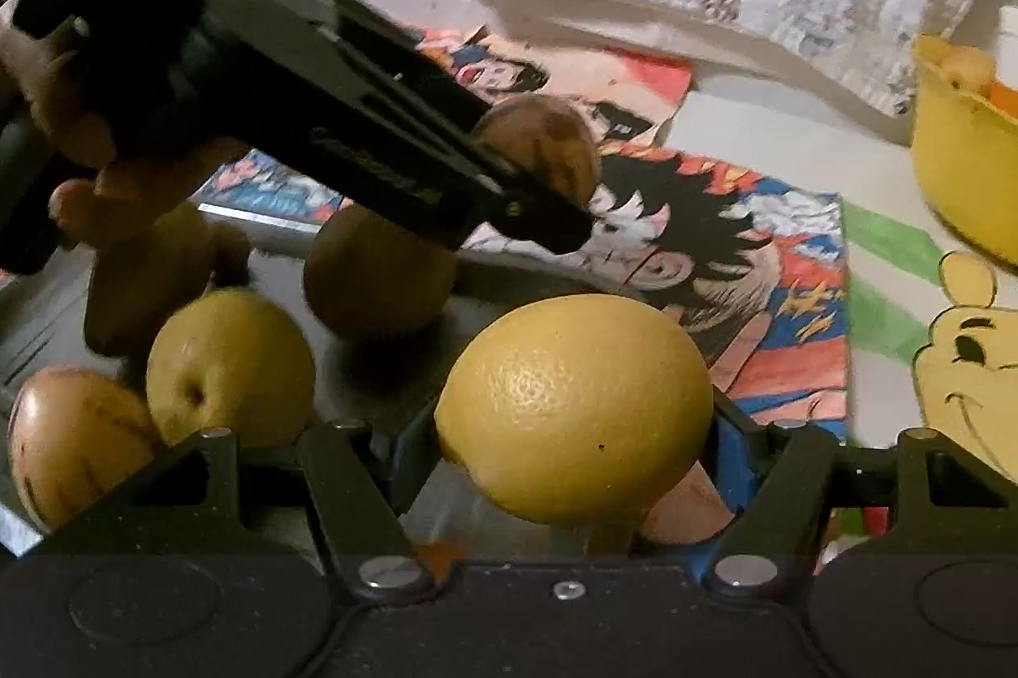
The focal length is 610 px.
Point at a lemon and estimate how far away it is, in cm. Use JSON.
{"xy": [573, 410], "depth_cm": 10.8}
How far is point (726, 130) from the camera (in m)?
0.45
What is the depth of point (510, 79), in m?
0.50
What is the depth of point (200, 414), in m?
0.14
